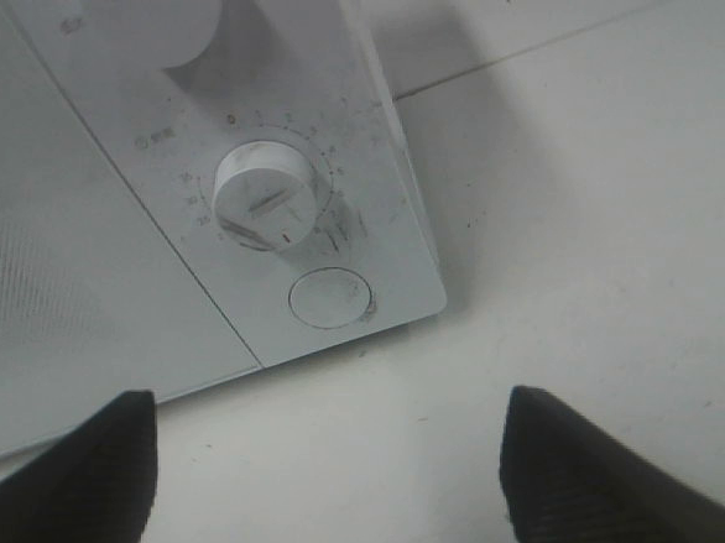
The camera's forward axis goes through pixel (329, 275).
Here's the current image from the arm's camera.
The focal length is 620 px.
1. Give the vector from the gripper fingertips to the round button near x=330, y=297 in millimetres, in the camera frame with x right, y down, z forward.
[1, -21, 144]
